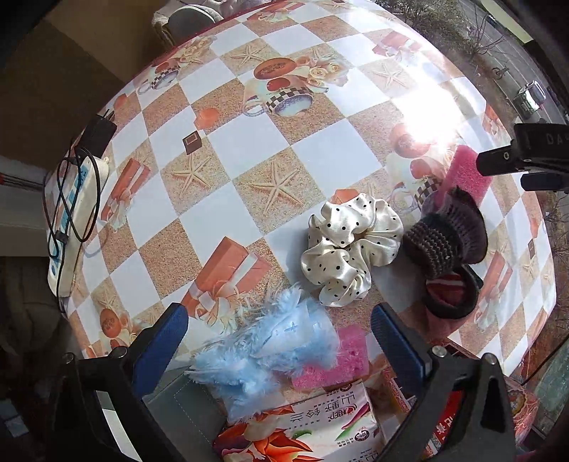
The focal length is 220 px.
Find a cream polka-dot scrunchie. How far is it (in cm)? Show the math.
Location: (350, 249)
Edge pixels: (309, 217), (372, 267)
Apparent size = sqrt((372 - 309)^2 + (267 - 217)^2) = 80 px
True size: about 6.4 cm
Distance from the camera = focal length * true size / apparent size = 220 * 6.4 / 80 = 17.6 cm
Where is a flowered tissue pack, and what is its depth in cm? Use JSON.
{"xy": [302, 426], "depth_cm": 13.4}
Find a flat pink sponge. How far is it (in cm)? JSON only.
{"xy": [334, 359], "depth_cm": 13.4}
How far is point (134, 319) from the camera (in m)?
0.207
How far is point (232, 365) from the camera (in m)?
0.147
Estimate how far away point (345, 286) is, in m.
0.153
